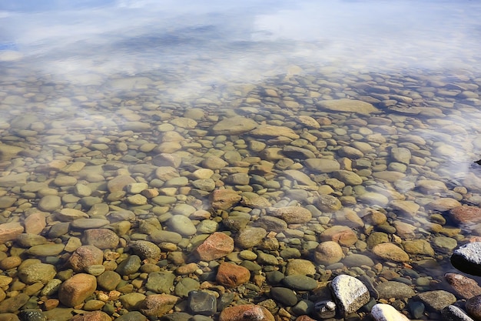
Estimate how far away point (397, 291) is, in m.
2.60
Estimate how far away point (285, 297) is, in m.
2.59
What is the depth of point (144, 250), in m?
2.98
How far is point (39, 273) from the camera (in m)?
2.73
